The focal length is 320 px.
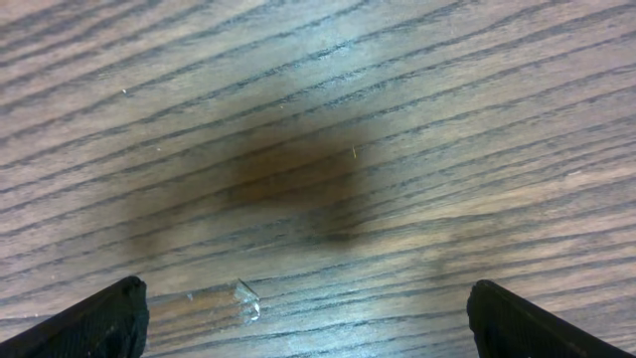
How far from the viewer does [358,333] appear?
4.80 inches

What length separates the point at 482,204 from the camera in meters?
0.116

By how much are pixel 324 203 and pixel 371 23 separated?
6.2 centimetres

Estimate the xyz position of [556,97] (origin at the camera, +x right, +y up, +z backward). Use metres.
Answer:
(0.084, 0.028, -0.112)

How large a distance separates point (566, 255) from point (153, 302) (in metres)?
0.155

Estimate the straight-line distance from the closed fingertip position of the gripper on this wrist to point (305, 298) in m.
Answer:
0.026

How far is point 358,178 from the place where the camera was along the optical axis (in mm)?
113

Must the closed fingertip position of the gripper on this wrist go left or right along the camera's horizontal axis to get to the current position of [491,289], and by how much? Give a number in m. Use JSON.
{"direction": "right", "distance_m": 0.047}

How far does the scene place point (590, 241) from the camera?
0.120 meters

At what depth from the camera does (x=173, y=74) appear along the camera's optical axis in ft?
0.348

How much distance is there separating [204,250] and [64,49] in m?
0.080

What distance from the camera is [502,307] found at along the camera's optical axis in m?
0.079

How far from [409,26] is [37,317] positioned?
16.7cm

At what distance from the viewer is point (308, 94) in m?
0.109

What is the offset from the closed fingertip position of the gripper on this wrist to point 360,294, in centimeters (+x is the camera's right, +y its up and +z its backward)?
(1.7, -0.9, -2.5)

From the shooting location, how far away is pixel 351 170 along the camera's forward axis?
0.370 feet

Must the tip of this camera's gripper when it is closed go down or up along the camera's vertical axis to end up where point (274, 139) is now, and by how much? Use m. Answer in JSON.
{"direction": "up", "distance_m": 0.048}

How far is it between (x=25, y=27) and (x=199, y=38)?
0.180ft

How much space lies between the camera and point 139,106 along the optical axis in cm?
10.7

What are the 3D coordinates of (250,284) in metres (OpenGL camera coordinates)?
(-0.023, -0.039, -0.117)

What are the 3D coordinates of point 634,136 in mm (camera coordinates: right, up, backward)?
(115, 15, -115)

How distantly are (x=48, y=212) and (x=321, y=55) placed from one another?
109mm
